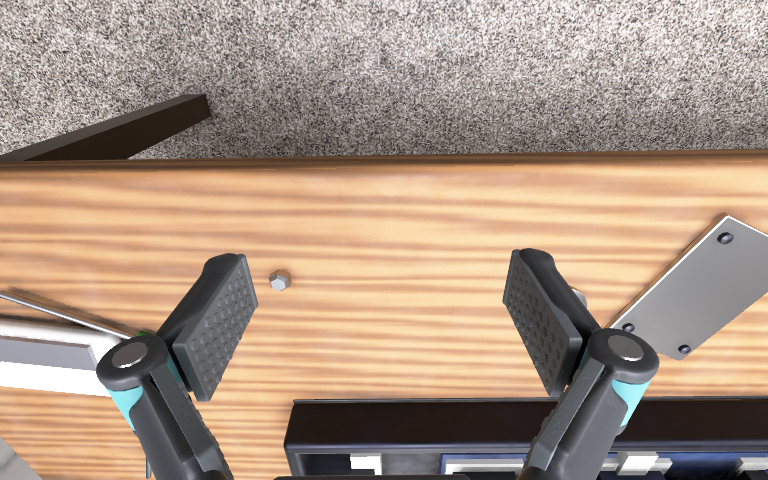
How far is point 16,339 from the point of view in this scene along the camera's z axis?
0.392 meters

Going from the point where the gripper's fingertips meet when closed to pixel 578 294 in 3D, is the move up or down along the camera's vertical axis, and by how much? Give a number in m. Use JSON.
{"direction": "down", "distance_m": 0.045}

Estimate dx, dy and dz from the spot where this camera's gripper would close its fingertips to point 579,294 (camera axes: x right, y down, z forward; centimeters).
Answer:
(21.4, 4.5, 25.0)

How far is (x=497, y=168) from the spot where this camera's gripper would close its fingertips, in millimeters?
230

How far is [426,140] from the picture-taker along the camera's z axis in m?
1.055

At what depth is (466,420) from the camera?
0.460 metres

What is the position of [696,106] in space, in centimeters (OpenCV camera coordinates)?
(88.3, -37.7, 100.2)

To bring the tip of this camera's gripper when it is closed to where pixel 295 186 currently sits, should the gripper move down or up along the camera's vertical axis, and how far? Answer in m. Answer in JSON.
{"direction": "up", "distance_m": 0.064}

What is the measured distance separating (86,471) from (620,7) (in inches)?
58.34

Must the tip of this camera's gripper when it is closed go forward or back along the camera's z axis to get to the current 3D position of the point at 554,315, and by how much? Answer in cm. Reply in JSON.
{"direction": "back", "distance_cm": 3.7}

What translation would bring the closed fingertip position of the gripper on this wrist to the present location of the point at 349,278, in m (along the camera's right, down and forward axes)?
(-0.036, 0.028, 0.248)

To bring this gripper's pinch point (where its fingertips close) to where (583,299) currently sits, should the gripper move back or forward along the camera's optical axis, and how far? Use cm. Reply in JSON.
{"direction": "forward", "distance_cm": 25.3}

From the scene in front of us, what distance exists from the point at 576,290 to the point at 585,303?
0.023 m

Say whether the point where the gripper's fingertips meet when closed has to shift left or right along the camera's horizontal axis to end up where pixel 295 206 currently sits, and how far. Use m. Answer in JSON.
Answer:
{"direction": "left", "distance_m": 0.083}

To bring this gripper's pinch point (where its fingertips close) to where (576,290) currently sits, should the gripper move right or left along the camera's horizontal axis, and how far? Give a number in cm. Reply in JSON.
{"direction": "right", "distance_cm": 21.0}

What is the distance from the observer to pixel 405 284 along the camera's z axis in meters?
0.388

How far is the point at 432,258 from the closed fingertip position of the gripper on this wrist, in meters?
0.240

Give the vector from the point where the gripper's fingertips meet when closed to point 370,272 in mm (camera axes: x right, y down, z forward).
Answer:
(-13, 21, 244)

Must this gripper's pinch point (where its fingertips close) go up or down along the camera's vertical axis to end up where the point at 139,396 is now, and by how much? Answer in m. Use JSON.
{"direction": "down", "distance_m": 0.024}
